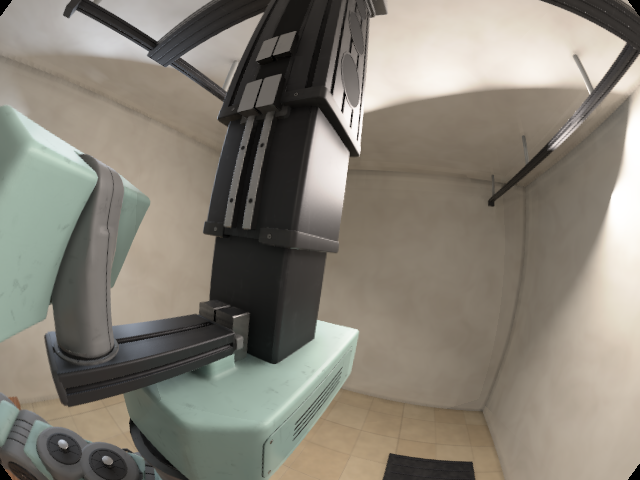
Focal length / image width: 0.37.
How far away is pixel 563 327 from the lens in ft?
3.157

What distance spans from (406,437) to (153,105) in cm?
380.8

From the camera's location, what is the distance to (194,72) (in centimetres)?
80.4

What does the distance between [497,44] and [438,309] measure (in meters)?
2.361

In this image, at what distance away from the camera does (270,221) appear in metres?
0.222

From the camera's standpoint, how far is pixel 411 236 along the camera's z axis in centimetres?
241.0

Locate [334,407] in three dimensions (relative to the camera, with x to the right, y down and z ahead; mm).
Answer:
(158, 1821, 2106)

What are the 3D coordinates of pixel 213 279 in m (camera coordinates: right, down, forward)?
(-0.128, 0.047, 0.259)

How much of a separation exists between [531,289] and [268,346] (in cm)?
256.5

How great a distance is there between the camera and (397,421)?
1860 millimetres

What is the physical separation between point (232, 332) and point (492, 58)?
4.572ft

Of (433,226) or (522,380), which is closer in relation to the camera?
(522,380)

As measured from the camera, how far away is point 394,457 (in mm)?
1314

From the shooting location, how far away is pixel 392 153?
2.085 metres

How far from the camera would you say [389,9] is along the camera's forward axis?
0.602m

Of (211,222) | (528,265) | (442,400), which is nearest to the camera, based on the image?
(211,222)

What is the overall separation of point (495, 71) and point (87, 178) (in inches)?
57.40

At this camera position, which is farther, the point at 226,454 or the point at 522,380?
the point at 522,380

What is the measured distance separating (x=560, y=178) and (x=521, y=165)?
0.421m

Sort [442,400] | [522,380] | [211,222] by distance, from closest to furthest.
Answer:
1. [211,222]
2. [522,380]
3. [442,400]

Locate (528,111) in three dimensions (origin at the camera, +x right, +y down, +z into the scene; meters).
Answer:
(1.286, -0.793, 0.884)

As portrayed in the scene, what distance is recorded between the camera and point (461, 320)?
210.6cm

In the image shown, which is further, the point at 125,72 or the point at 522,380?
the point at 522,380
